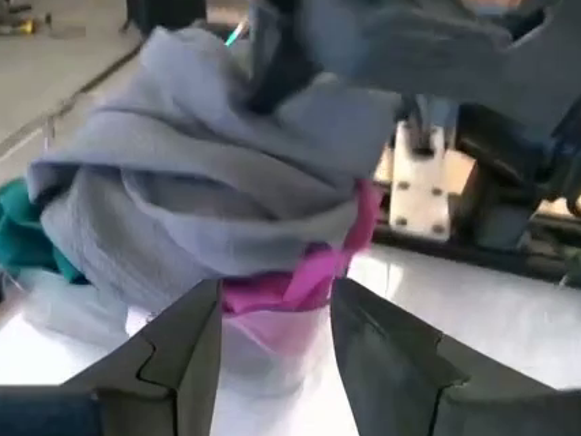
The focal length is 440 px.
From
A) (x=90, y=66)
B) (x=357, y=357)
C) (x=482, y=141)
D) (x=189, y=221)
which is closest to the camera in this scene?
(x=357, y=357)

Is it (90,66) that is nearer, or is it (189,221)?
(189,221)

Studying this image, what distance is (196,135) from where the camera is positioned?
202 mm

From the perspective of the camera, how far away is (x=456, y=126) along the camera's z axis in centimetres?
32.4

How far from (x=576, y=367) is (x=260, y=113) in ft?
0.932

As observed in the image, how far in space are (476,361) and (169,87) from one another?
0.181m

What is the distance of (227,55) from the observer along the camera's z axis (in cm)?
20.1

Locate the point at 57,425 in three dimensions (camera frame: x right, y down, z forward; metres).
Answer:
(-0.018, 0.016, 0.033)

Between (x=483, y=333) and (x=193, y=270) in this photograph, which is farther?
(x=483, y=333)

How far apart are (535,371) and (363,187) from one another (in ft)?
0.663

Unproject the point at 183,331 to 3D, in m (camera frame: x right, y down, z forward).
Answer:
(-0.018, 0.019, 0.072)

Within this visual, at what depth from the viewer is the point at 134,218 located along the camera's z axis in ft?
0.641

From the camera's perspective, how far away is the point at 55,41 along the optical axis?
9.938 feet

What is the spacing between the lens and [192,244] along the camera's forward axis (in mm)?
186

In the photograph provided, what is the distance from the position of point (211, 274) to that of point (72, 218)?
7.2 cm

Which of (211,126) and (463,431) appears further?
(211,126)

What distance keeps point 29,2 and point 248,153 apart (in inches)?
174.93

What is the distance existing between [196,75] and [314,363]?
8.07 inches

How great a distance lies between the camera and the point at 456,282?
0.371 meters

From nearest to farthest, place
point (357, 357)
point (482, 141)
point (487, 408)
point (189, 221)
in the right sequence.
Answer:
point (487, 408)
point (357, 357)
point (189, 221)
point (482, 141)

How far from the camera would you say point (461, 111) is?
12.32 inches

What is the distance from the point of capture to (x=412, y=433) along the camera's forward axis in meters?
0.070

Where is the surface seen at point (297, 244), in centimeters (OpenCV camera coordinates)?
(0.2, 1.2, 19.9)
